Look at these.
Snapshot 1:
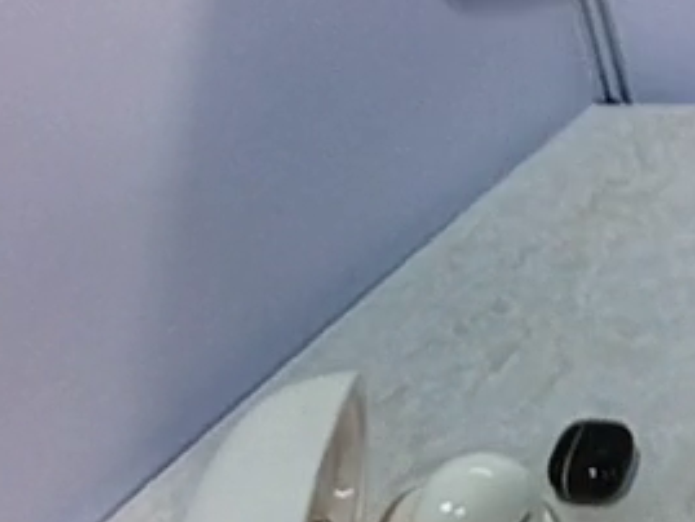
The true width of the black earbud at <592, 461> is 4.9cm.
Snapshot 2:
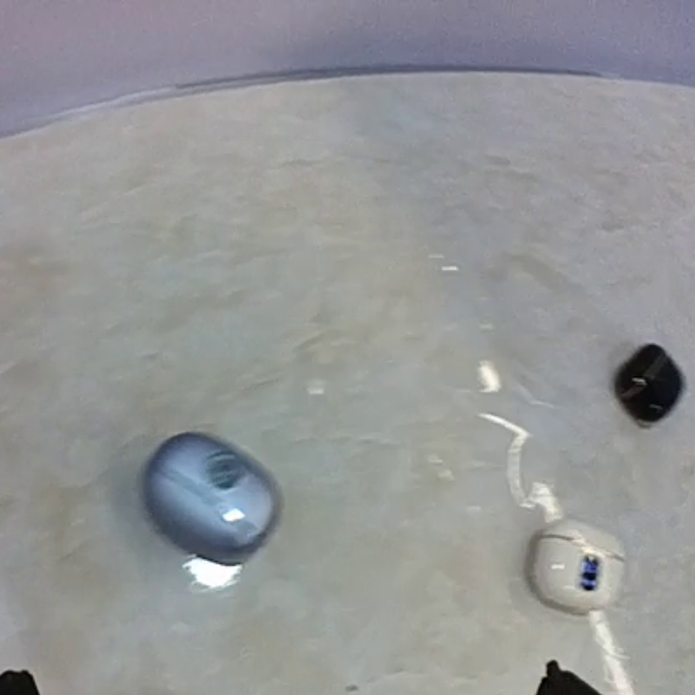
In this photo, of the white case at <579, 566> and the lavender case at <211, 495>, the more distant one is the white case.
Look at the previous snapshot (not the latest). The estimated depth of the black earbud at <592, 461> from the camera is 48.0cm.
